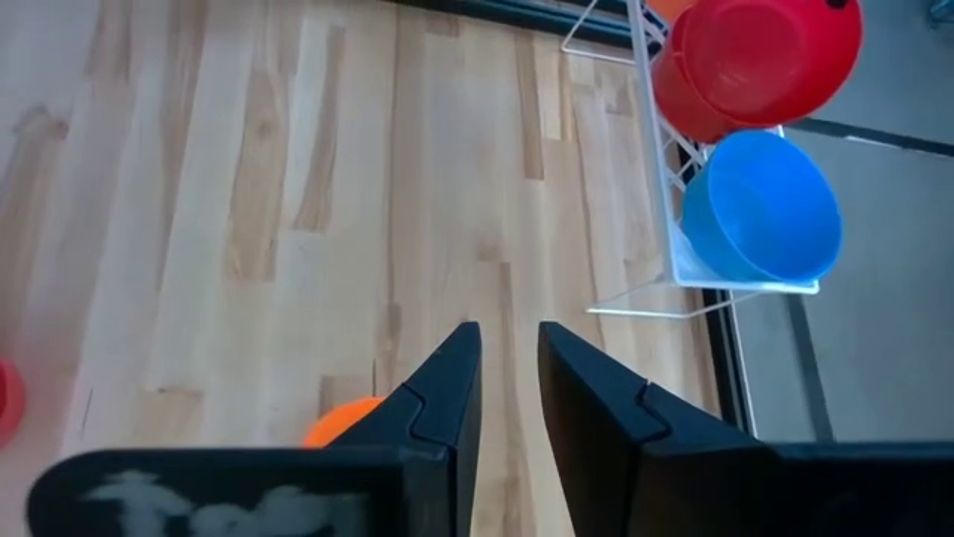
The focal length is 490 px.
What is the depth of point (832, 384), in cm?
166.5
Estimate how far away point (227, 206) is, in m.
0.431
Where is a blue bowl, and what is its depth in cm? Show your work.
Pixel: (760, 206)
Edge pixels: (683, 207), (836, 207)
Apparent size = 836 − 683 = 153 px
Actual size ≈ 11.9 cm
Distance from the camera = focal length × actual size ÷ apparent size = 490 × 11.9 ÷ 153 = 38.1 cm
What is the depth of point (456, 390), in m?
0.073
